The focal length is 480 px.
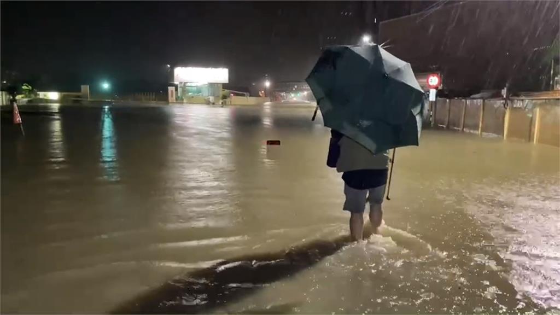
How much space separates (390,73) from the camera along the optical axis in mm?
4180

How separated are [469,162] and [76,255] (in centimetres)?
847

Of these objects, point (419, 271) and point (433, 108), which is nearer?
point (419, 271)

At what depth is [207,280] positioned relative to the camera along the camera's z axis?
394cm

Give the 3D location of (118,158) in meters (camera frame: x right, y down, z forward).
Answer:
(-3.39, 0.03, 9.98)

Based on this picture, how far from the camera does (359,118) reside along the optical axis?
4.23 metres

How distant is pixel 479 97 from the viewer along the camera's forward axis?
19172 millimetres

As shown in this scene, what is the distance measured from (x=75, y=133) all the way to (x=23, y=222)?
10.2m

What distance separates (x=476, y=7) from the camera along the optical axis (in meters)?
26.8

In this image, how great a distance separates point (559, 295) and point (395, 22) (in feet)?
117

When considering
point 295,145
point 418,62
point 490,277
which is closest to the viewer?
point 490,277

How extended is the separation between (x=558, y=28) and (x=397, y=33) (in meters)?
16.7

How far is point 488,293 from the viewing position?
378 centimetres

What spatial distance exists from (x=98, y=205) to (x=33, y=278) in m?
2.33

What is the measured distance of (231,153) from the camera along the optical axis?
1108 cm

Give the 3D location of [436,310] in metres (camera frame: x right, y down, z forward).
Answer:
(1.15, 1.13, 3.50)

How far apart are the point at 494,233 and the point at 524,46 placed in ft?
70.1

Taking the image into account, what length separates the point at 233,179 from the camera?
8070 millimetres

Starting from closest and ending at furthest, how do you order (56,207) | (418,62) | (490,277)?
(490,277) → (56,207) → (418,62)

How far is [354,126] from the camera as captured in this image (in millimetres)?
4223

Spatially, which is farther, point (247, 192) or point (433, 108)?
point (433, 108)

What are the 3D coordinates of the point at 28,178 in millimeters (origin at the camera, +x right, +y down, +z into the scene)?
(-4172, 341, 7895)
